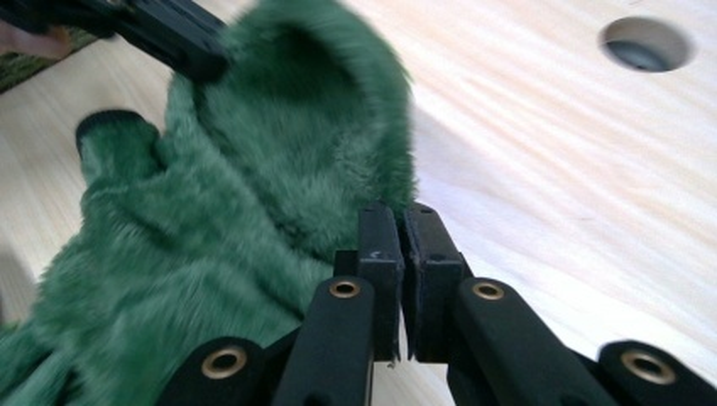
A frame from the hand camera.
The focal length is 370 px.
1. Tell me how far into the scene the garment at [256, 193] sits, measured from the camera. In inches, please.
Close to 6.6 in.
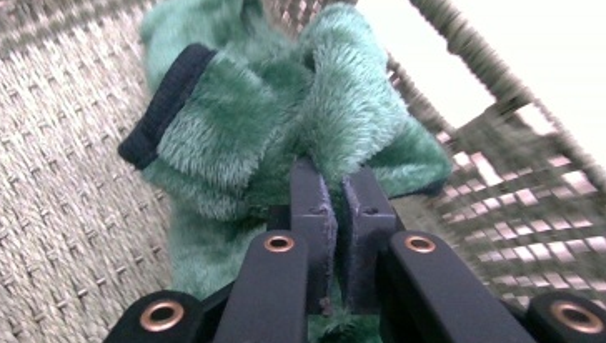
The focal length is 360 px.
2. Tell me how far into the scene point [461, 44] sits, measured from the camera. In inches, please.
Close to 5.4 in.
